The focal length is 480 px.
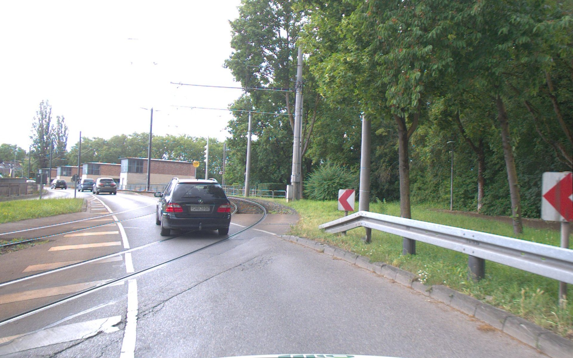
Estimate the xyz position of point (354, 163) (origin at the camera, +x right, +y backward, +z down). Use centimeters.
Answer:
(534, -4072, -98)

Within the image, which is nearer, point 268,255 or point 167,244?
point 268,255

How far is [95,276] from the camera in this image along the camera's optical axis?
24.1 ft

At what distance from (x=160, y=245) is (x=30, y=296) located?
492cm

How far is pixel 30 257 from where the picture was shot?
29.4 ft

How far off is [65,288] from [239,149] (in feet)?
146

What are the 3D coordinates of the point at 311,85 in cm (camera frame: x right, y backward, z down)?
(161, -3800, -684)

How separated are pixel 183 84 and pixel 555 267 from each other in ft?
94.4

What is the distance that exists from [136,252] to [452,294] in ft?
21.2

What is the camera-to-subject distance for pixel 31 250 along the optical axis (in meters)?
9.92

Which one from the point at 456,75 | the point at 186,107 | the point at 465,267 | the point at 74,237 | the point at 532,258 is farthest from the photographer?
the point at 186,107

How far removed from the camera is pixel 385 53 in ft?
34.3

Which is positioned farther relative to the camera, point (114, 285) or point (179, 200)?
point (179, 200)

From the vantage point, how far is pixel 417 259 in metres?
7.59

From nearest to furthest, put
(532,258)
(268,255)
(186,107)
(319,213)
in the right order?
(532,258), (268,255), (319,213), (186,107)

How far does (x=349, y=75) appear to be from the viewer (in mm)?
10853

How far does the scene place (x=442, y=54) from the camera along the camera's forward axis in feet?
30.4

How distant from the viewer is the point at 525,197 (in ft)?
77.2

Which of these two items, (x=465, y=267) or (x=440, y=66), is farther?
(x=440, y=66)

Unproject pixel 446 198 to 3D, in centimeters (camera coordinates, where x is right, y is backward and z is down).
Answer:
(1038, -3226, 145)

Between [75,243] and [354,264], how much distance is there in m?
6.45

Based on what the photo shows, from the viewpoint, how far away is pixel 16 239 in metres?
11.4

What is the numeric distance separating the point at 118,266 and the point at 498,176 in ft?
73.7
